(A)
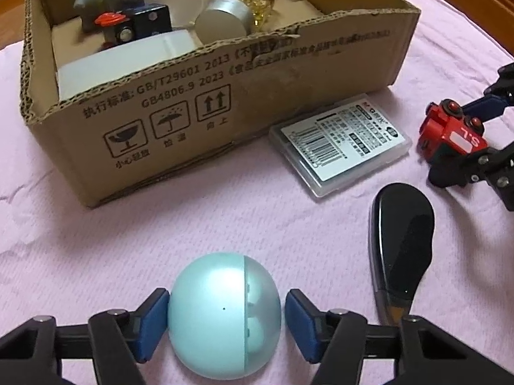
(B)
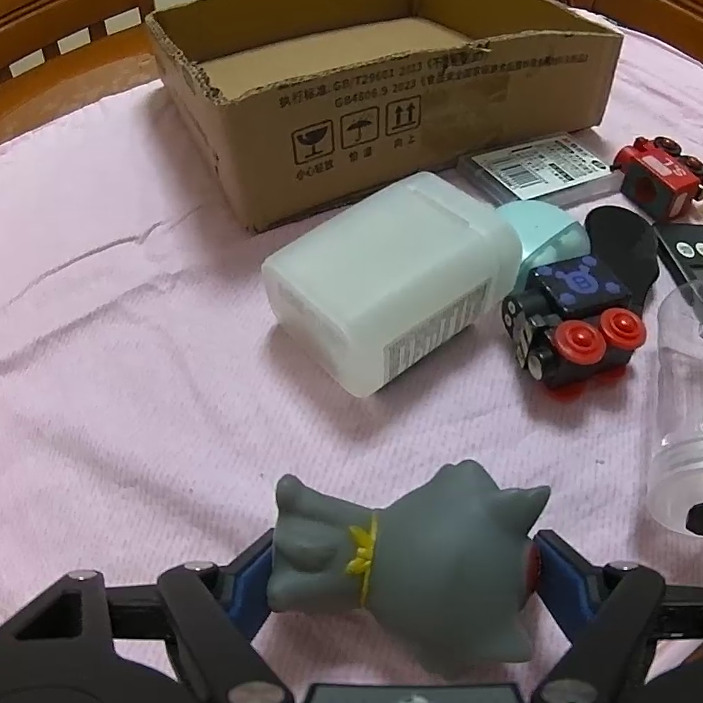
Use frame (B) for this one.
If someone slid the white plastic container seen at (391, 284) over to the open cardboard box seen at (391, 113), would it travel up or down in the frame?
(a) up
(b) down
(a) up
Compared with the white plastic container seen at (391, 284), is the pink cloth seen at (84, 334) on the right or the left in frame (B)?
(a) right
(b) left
(b) left
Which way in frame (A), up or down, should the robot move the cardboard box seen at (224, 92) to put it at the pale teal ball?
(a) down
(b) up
(a) down
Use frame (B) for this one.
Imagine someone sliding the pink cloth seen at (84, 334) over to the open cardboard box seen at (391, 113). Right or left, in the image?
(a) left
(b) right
(b) right
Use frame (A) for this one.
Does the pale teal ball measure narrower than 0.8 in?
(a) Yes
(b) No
(b) No
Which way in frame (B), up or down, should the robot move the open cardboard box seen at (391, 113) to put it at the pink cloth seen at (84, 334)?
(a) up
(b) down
(b) down
